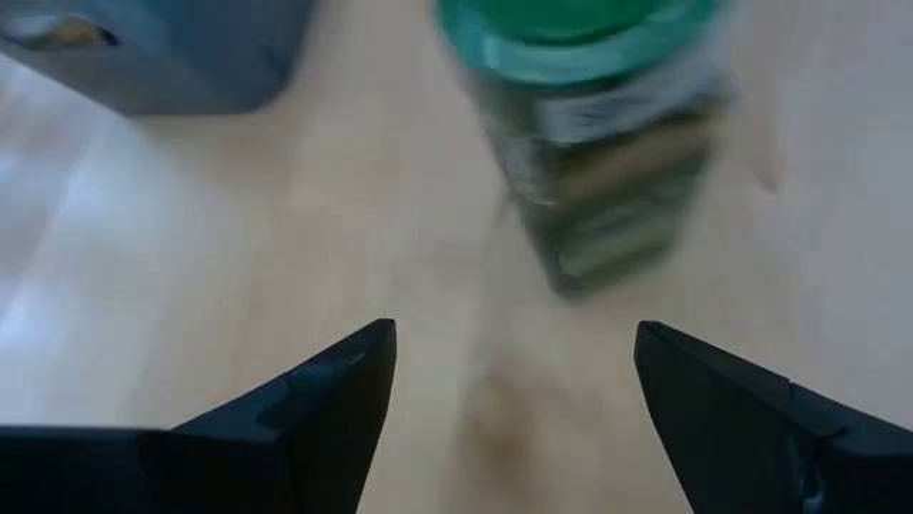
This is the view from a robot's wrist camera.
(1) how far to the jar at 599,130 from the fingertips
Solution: Around 2.1 inches.
